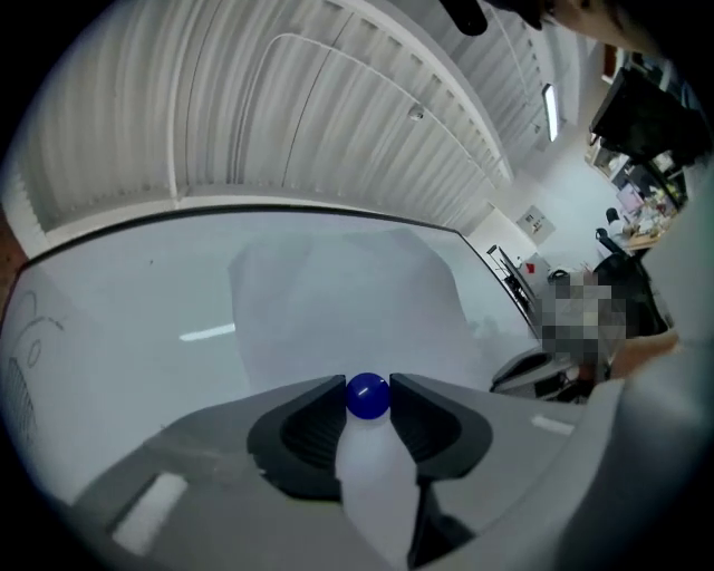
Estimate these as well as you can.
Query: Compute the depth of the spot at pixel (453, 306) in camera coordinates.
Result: Approx. 26.0 centimeters
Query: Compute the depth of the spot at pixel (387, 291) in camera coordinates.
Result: Approx. 21.6 centimeters
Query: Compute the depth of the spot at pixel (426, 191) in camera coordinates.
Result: Approx. 183.1 centimeters
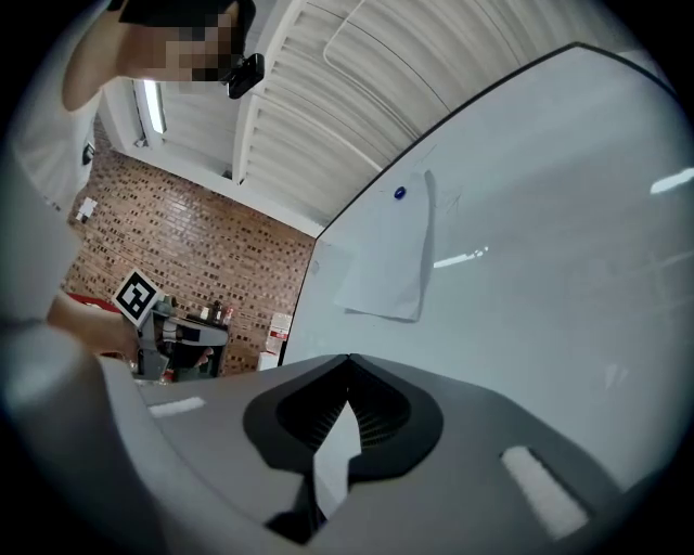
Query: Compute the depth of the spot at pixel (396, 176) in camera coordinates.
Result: Approx. 36.8 centimeters
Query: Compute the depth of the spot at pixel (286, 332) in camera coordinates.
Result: Approx. 150.6 centimeters
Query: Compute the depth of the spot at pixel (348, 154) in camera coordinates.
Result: Approx. 138.2 centimeters
